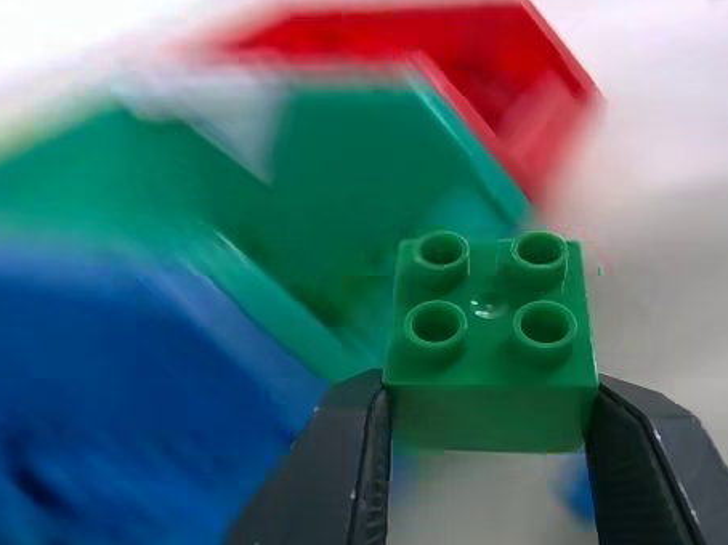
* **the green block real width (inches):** 1.2
